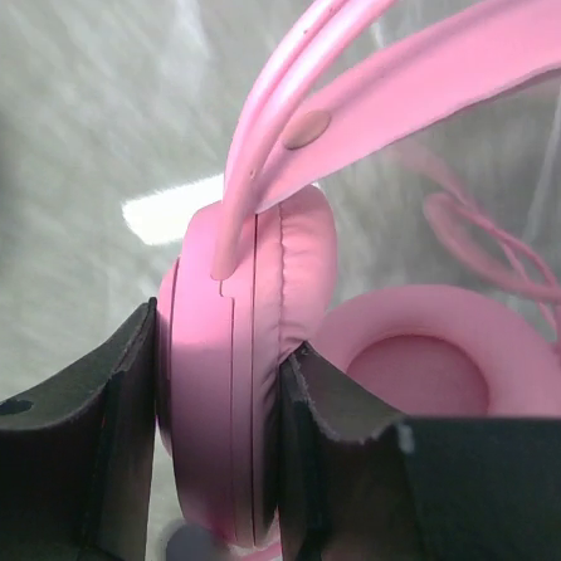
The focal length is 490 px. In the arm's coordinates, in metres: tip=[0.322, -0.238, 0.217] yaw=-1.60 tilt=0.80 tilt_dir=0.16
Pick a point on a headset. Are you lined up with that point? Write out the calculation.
Headset: at (247, 289)
Spot straight below the gripper: (221, 320)
Offset right in the picture: about 0.015 m
Offset up in the picture: about 0.015 m
Picture right, in the arm's axes = (cos(yaw), sin(yaw)) = (cos(-1.60), sin(-1.60)) = (-0.029, -1.000)
Picture up, in the arm's axes = (-sin(yaw), cos(yaw)) = (1.000, -0.029)
Move = offset right * picture right + offset up * picture up = 0.015 * (-0.029, -1.000) + 0.015 * (1.000, -0.029) = (0.015, -0.015) m
Target = tip + move = (0.322, -0.238) + (0.015, -0.015) = (0.337, -0.253) m
Length of the move = sqrt(0.015^2 + (-0.015)^2) = 0.021 m
Lined up (within 0.02 m)? 0.021 >= 0.02, so no
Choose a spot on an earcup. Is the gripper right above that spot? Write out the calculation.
Earcup: at (434, 350)
Spot straight below the gripper: (221, 320)
Offset right in the picture: about 0.074 m
Offset up in the picture: about -0.021 m
Picture right, in the arm's axes = (cos(yaw), sin(yaw)) = (cos(-1.60), sin(-1.60)) = (-0.029, -1.000)
Picture up, in the arm's axes = (-sin(yaw), cos(yaw)) = (1.000, -0.029)
Move = offset right * picture right + offset up * picture up = 0.074 * (-0.029, -1.000) + (-0.021) * (1.000, -0.029) = (-0.023, -0.073) m
Target = tip + move = (0.322, -0.238) + (-0.023, -0.073) = (0.299, -0.311) m
Length of the move = sqrt((-0.023)^2 + (-0.073)^2) = 0.077 m
Lined up (within 0.02 m)? 0.077 >= 0.02, so no
